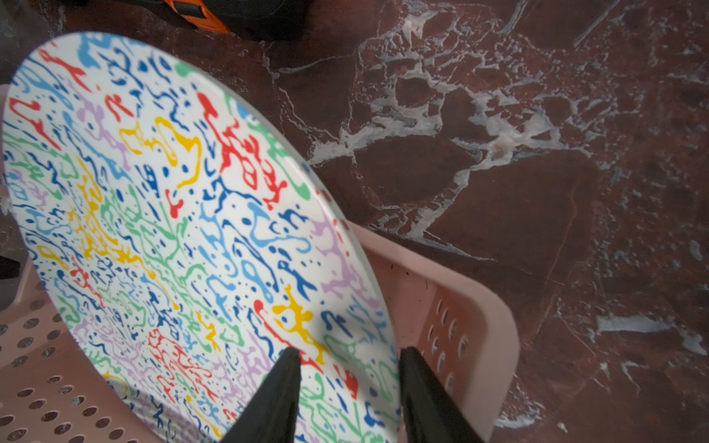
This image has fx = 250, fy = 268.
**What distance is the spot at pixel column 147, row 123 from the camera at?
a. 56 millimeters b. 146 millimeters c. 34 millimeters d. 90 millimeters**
d. 90 millimeters

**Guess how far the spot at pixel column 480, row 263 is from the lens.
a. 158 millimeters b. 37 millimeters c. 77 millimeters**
a. 158 millimeters

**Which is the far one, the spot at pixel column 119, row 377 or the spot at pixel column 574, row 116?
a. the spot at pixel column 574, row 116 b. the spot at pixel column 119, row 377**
b. the spot at pixel column 119, row 377

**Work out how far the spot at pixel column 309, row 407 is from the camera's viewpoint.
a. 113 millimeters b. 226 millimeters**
a. 113 millimeters

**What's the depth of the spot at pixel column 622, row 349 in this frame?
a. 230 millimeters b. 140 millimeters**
b. 140 millimeters

